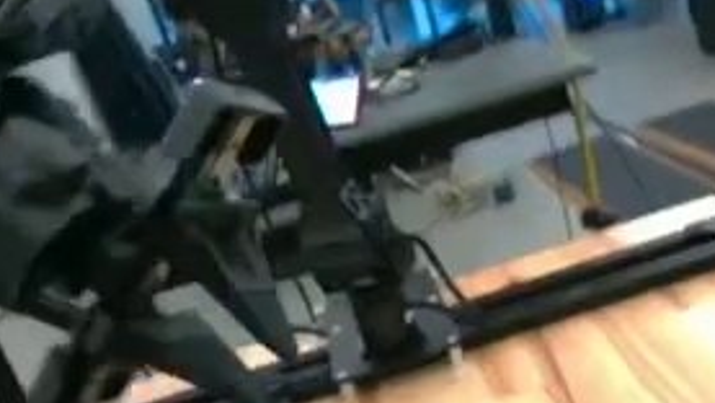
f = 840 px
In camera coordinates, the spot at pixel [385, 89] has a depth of one thousand four hundred thirty-one millimetres.
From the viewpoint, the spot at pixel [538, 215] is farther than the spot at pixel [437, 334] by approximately two thousand seven hundred fifty-six millimetres.
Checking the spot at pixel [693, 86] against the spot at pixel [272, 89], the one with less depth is the spot at pixel [272, 89].
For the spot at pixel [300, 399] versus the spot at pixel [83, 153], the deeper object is the spot at pixel [300, 399].
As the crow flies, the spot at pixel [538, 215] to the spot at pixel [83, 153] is three thousand two hundred eighty-three millimetres.
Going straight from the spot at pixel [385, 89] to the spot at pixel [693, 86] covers three thousand six hundred millimetres.
